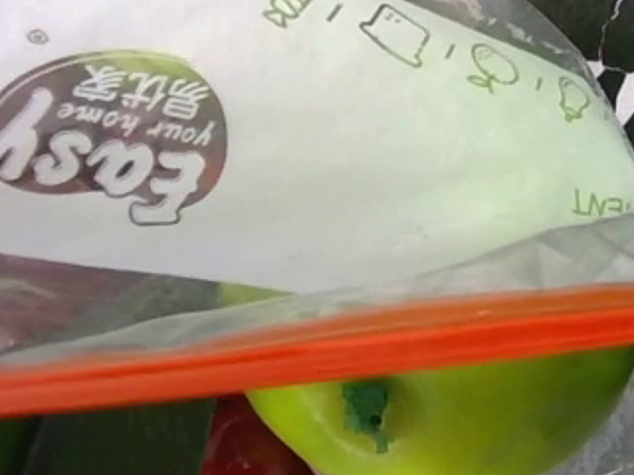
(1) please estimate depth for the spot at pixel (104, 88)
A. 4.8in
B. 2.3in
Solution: A
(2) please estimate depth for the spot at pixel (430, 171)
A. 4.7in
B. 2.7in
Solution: A
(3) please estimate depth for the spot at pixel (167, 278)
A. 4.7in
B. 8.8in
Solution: A
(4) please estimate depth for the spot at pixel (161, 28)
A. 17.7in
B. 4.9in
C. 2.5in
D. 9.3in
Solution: B
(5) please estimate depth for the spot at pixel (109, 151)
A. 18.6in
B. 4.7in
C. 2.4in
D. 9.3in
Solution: B
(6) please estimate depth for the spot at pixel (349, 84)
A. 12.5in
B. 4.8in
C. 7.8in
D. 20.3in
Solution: B
